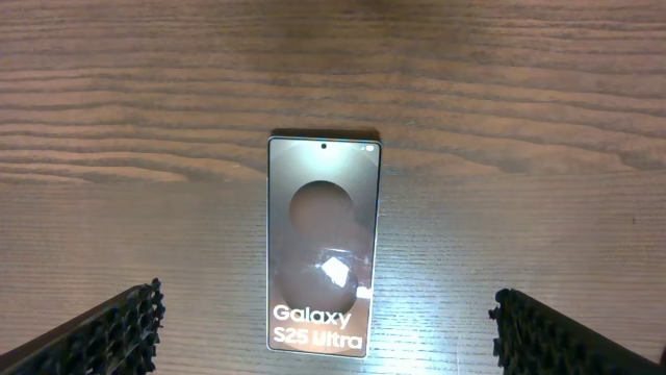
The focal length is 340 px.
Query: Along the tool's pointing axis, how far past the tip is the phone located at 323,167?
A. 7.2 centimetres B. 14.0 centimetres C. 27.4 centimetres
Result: B
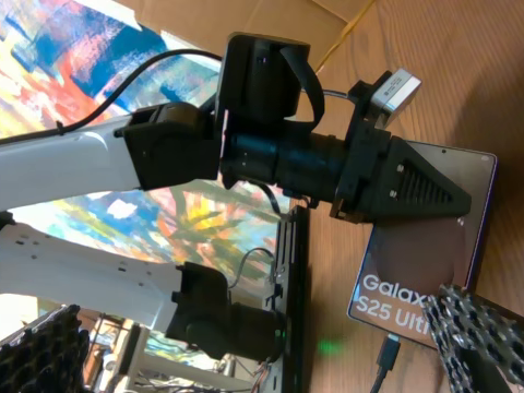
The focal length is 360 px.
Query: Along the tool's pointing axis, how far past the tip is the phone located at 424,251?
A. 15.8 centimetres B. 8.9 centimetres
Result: A
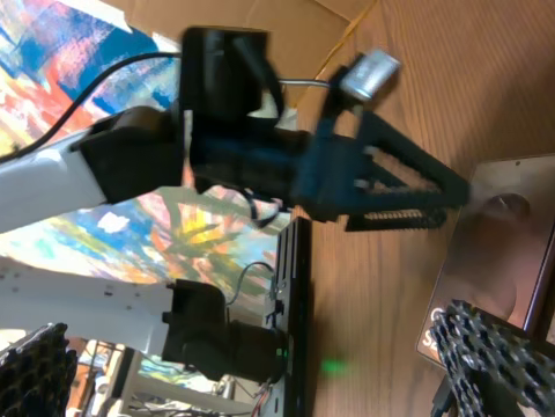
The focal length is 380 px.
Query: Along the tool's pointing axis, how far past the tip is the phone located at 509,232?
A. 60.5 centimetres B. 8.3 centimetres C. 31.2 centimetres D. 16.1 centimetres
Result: D
